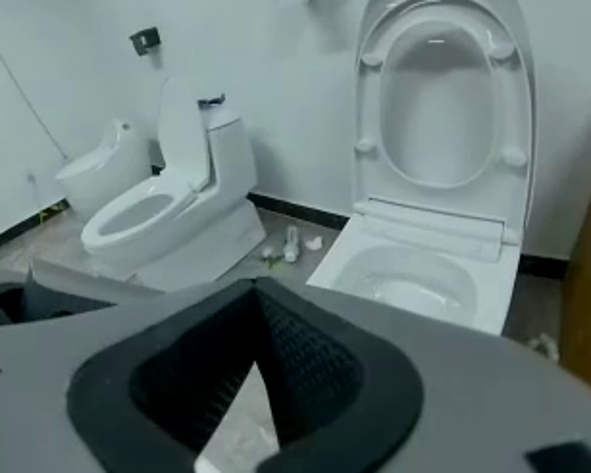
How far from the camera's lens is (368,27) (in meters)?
0.493

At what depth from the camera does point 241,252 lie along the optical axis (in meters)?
1.354

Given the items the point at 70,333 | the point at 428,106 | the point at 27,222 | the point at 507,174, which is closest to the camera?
the point at 70,333

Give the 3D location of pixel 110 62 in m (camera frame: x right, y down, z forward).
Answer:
(-1.471, -1.296, 1.716)

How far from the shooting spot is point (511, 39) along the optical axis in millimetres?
359

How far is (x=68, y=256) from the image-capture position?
64.51 inches

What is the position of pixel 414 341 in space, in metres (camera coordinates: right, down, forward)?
(0.032, 0.029, 0.079)

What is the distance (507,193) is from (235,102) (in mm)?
1140

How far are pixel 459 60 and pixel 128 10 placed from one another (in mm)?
1888

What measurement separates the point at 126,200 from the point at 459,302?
46.49 inches

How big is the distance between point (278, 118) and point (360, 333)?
3.891ft

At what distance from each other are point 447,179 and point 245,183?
2.609 ft

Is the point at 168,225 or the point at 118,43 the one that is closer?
the point at 168,225

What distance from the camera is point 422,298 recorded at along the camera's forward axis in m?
0.694

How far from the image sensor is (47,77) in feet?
5.255

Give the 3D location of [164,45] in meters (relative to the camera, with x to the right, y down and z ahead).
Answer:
(-0.725, -1.026, 1.255)

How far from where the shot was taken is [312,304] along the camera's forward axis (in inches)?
3.85

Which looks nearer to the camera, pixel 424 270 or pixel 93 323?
pixel 93 323

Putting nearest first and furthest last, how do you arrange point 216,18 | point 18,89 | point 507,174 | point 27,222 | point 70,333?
point 70,333, point 507,174, point 216,18, point 18,89, point 27,222

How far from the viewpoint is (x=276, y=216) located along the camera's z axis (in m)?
1.562

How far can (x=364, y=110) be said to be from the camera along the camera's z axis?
1.938 feet

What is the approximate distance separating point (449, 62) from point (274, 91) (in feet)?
2.446
